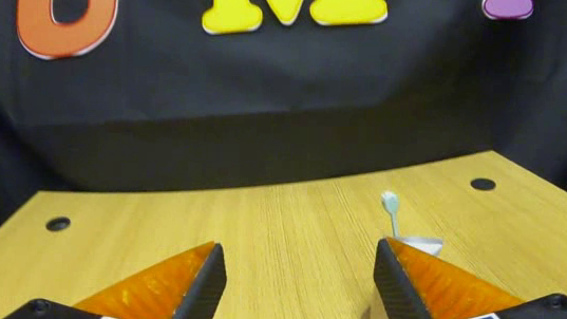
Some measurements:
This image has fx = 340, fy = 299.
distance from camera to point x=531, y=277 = 13.2 in.
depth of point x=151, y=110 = 21.7 in.
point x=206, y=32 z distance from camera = 19.7 in.
